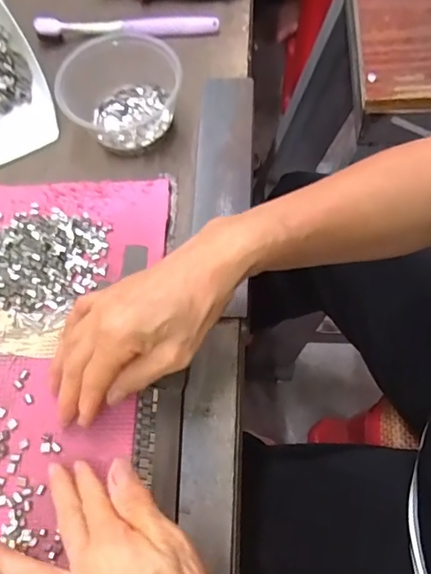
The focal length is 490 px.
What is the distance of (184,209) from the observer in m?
0.451

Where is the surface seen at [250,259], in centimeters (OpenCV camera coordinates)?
(2.2, -1.6, 30.7)

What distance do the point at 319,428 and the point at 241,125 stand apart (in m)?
0.685

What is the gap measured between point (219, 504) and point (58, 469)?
0.113 m

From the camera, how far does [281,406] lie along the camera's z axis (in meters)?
1.069

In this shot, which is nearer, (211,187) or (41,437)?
(41,437)

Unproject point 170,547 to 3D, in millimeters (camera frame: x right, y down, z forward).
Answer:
(-25, 144, 258)

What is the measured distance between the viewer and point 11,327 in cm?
39.6

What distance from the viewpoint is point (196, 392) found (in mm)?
372

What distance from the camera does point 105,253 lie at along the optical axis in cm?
41.8

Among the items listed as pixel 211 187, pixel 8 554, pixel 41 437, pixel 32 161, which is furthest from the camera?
pixel 32 161

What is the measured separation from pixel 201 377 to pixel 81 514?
131 mm

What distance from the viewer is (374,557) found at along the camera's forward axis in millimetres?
464

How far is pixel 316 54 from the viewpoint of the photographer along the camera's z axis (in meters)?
0.822

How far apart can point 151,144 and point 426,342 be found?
1.163 ft

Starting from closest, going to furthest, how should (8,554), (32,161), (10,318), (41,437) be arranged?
1. (8,554)
2. (41,437)
3. (10,318)
4. (32,161)

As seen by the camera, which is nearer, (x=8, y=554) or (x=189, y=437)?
(x=8, y=554)

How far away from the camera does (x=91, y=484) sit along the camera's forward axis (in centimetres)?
31.1

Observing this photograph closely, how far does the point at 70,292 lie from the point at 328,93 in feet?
2.027

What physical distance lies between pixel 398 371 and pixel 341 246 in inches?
10.87

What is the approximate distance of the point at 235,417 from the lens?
14.24 inches

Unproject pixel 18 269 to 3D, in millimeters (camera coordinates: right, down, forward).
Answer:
(-157, -12, 408)
